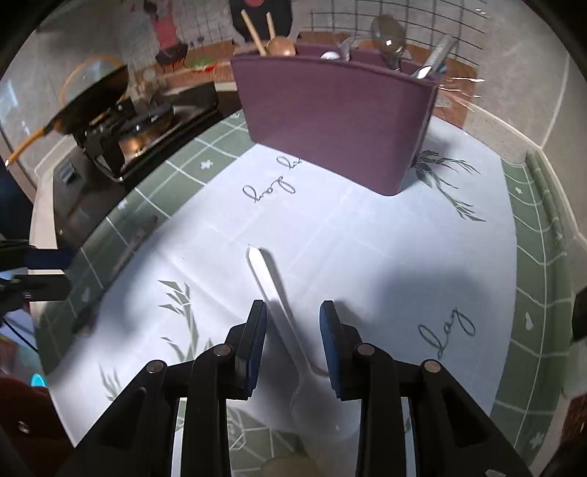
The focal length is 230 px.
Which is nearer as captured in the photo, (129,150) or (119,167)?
(119,167)

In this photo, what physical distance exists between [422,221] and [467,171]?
12.6cm

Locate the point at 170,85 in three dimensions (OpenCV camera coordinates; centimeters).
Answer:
(-41.2, -55.5, 52.8)

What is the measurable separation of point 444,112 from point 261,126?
0.937ft

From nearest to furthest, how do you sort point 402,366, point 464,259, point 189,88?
1. point 402,366
2. point 464,259
3. point 189,88

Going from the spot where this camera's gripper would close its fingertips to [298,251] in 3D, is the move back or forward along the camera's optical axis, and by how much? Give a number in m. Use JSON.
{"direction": "forward", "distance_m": 0.026}

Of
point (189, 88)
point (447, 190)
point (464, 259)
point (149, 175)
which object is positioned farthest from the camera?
point (189, 88)

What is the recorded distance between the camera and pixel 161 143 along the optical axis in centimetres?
25.6

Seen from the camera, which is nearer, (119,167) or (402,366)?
(402,366)

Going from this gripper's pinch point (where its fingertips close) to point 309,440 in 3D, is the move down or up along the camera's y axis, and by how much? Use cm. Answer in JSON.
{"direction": "down", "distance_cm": 6.6}

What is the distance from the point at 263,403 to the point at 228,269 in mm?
90

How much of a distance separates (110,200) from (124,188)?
2.4 cm

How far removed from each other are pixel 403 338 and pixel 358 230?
0.273 feet

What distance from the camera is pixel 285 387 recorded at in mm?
108

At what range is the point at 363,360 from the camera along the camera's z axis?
7.3cm

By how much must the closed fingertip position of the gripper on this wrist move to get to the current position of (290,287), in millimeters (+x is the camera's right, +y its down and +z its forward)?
(-2, -13, 12)

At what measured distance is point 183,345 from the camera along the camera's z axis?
12.3cm

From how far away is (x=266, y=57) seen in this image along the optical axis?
0.133 meters

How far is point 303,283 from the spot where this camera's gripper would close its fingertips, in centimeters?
2.0

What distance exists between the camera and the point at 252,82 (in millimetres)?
165

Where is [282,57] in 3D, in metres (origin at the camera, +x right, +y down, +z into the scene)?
(-0.008, -0.147, 0.127)

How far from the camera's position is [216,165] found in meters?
0.221

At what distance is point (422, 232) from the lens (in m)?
0.155

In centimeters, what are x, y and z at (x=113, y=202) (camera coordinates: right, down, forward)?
(-21.8, -5.8, 20.7)

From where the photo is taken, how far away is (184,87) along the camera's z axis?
49.7cm

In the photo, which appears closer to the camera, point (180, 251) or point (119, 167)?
point (180, 251)

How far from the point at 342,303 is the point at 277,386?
62 millimetres
